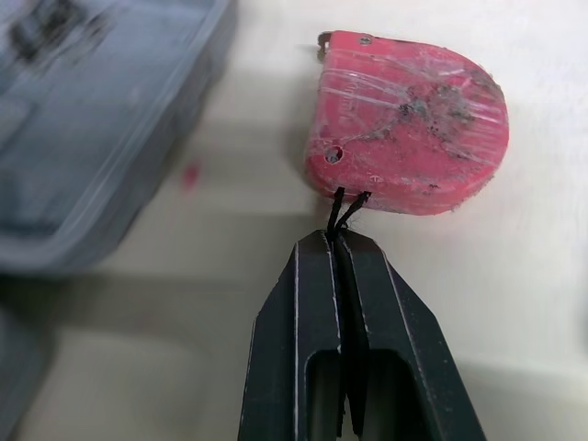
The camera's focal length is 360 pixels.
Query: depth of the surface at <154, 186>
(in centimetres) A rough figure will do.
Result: I'd estimate 11 centimetres.
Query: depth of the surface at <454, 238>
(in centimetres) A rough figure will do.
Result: I'd estimate 11 centimetres.
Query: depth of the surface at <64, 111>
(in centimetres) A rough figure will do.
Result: I'd estimate 12 centimetres.
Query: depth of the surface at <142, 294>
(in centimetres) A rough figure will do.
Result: I'd estimate 10 centimetres.
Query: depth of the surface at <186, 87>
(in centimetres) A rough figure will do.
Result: I'd estimate 11 centimetres.
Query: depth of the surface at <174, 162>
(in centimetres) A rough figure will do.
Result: I'd estimate 12 centimetres.
